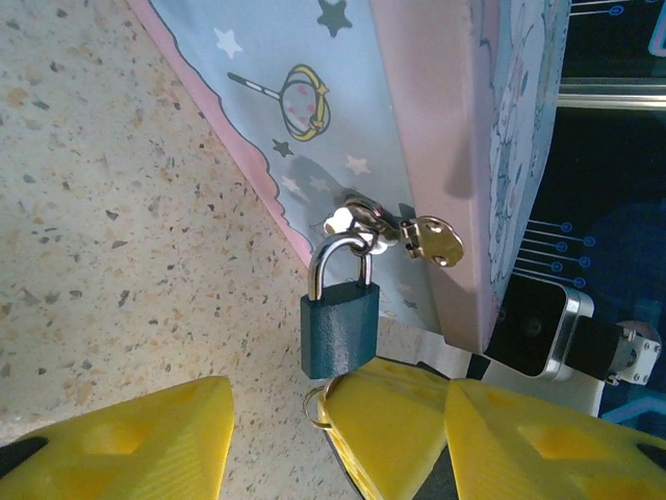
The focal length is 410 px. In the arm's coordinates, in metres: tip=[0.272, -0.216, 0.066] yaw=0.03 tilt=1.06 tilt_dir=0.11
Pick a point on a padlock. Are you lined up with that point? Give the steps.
Padlock: pixel (339, 331)
Spot straight below the gripper: (172, 328)
Gap right in the image ≈ 0.021 m
Gap up in the image ≈ 0.002 m
Image right, in the arm's axes = (cos(yaw), sin(yaw)) = (cos(0.03), sin(0.03)) = (1.000, 0.030)
Image up, in the arm's axes = (-sin(yaw), cos(yaw)) = (-0.030, 1.000)
Move = gap right · image right + gap up · image up = 0.021 · (1.000, 0.030) + 0.002 · (-0.030, 1.000) = (0.021, 0.003) m
Target = tip + move = (0.272, -0.216) + (0.021, 0.003) = (0.293, -0.213) m
Length of the move = √(0.021² + 0.003²) = 0.021 m
Lined up (within 0.02 m)? 0.021 ≥ 0.02, so no
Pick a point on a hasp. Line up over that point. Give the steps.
Hasp: pixel (359, 221)
Spot straight below the gripper: (172, 328)
Gap right in the image ≈ 0.032 m
Gap up in the image ≈ 0.032 m
Image right, in the arm's axes = (cos(yaw), sin(yaw)) = (cos(0.03), sin(0.03)) = (1.000, 0.030)
Image up, in the arm's axes = (-sin(yaw), cos(yaw)) = (-0.030, 1.000)
Move = gap right · image right + gap up · image up = 0.032 · (1.000, 0.030) + 0.032 · (-0.030, 1.000) = (0.031, 0.033) m
Target = tip + move = (0.272, -0.216) + (0.031, 0.033) = (0.303, -0.183) m
Length of the move = √(0.031² + 0.033²) = 0.045 m
Lined up before the move (within 0.02 m)? 0.045 ≥ 0.02, so no
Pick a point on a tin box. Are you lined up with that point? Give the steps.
Tin box: pixel (416, 115)
Spot straight below the gripper: (172, 328)
Gap right in the image ≈ 0.013 m
Gap up in the image ≈ 0.062 m
Image right, in the arm's axes = (cos(yaw), sin(yaw)) = (cos(0.03), sin(0.03)) = (1.000, 0.030)
Image up, in the arm's axes = (-sin(yaw), cos(yaw)) = (-0.030, 1.000)
Move = gap right · image right + gap up · image up = 0.013 · (1.000, 0.030) + 0.062 · (-0.030, 1.000) = (0.011, 0.062) m
Target = tip + move = (0.272, -0.216) + (0.011, 0.062) = (0.283, -0.154) m
Length of the move = √(0.011² + 0.062²) = 0.063 m
Lined up (within 0.02 m)? 0.063 ≥ 0.02, so no
